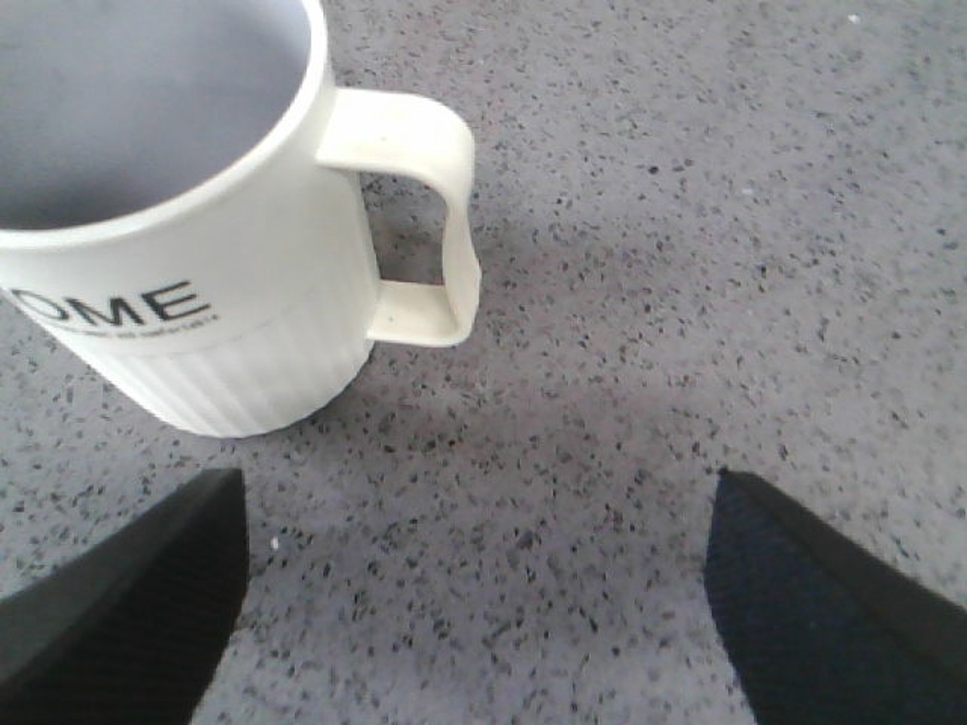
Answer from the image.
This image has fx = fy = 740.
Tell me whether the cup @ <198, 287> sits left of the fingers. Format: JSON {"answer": true}
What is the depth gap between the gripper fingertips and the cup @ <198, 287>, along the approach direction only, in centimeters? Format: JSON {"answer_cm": 3.1}
